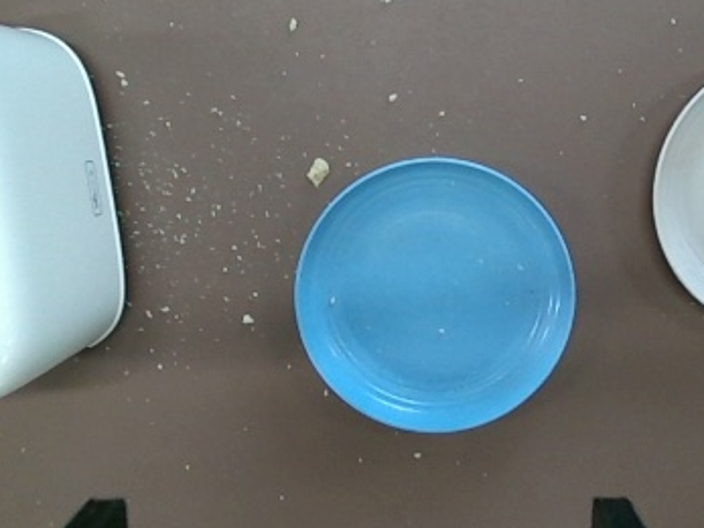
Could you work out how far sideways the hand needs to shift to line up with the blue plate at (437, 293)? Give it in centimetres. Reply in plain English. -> The left/right gap between the gripper fingers and the blue plate measures 2.7 cm to the right.
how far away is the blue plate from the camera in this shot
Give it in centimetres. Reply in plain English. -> The camera is separated from the blue plate by 57.1 cm.
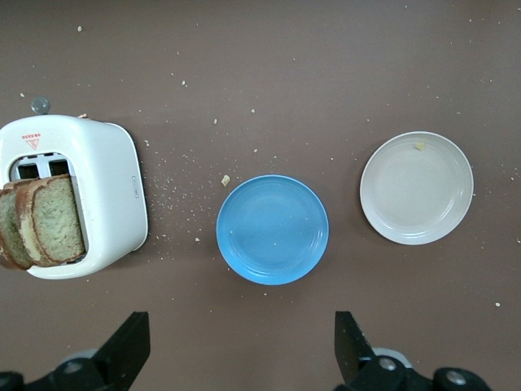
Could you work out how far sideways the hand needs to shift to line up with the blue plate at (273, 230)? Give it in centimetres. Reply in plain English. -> The left/right gap between the gripper fingers and the blue plate measures 2.9 cm to the right.
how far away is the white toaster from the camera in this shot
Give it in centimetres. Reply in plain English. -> The camera is separated from the white toaster by 43.5 cm.
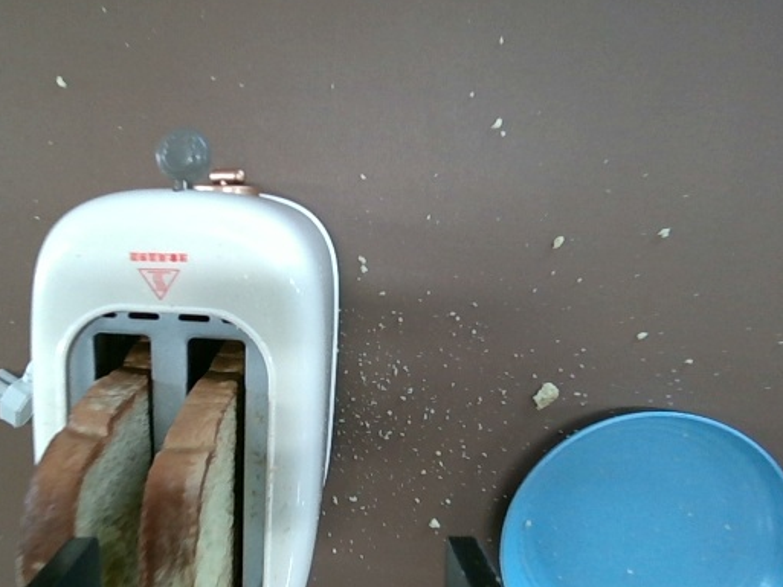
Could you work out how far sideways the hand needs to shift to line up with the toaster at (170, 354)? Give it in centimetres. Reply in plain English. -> The left/right gap between the gripper fingers and the toaster at (170, 354) measures 5.1 cm to the left.
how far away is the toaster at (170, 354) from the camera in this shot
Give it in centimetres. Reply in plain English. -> The camera is separated from the toaster at (170, 354) by 25.6 cm.
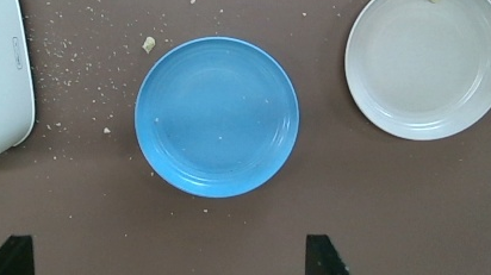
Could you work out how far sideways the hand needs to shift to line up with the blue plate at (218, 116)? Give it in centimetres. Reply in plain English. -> The left/right gap between the gripper fingers and the blue plate measures 3.2 cm to the right.
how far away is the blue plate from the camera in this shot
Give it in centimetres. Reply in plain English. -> The camera is separated from the blue plate by 57.3 cm.
